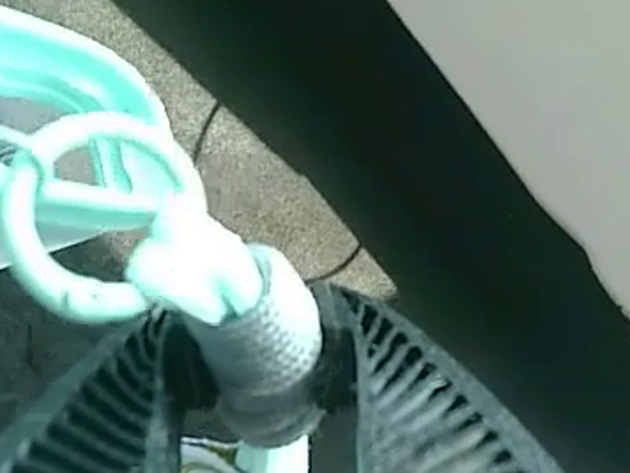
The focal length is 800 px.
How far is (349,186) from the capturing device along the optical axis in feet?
1.321

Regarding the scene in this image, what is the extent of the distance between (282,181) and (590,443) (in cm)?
22.4

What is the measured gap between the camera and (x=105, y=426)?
0.100m

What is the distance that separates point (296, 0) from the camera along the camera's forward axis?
40.8 cm

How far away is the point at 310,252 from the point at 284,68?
94 mm

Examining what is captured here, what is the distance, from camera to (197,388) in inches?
4.69

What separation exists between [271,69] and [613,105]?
0.544 ft

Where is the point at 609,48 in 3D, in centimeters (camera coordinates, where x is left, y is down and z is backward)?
(-13.2, -8.4, -35.0)

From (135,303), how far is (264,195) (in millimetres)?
277

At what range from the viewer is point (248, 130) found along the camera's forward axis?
15.06 inches

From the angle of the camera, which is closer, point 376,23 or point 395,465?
point 395,465

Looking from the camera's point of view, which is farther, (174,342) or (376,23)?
(376,23)

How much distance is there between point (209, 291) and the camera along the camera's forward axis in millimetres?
106

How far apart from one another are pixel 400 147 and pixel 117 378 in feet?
1.075

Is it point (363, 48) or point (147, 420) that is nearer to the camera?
point (147, 420)

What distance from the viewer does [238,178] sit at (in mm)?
374

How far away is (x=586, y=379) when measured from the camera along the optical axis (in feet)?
1.472

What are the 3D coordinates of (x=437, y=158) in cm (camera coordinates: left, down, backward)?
(-6.7, -4.2, -43.1)

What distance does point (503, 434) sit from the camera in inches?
3.77

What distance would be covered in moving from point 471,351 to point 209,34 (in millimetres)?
209

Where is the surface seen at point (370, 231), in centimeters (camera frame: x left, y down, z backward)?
(-2.8, -0.3, -40.4)
